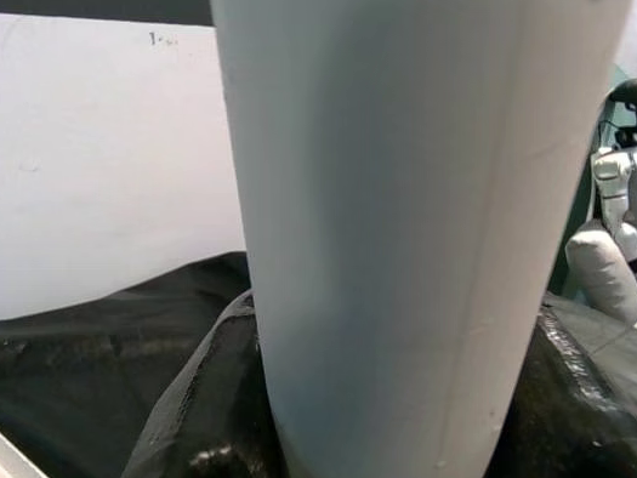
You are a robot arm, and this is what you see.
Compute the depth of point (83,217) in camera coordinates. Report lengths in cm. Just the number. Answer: 59.3
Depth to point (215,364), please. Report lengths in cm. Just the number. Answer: 6.5
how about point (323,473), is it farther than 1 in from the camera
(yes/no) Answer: yes
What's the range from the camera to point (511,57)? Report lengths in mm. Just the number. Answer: 44
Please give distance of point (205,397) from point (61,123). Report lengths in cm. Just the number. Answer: 57.2
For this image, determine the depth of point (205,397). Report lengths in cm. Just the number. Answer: 6.1
